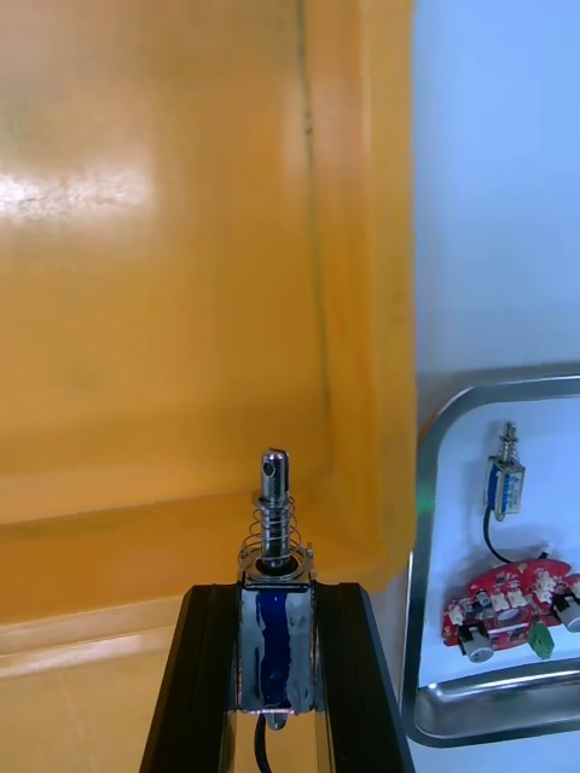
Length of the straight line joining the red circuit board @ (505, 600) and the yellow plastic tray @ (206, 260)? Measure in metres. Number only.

0.268

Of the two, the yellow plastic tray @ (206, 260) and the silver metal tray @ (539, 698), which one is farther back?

silver metal tray

